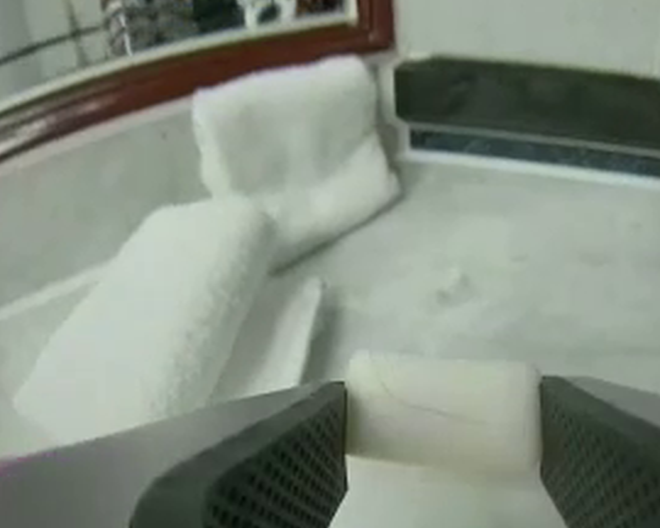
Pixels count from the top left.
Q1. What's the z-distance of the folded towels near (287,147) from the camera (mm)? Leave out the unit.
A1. 244

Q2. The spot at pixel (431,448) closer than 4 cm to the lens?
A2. no

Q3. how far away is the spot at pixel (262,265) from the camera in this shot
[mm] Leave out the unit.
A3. 188

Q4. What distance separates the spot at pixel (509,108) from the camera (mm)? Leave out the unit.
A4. 263

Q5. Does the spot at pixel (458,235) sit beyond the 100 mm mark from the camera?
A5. yes

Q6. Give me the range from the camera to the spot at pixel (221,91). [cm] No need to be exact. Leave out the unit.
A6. 23

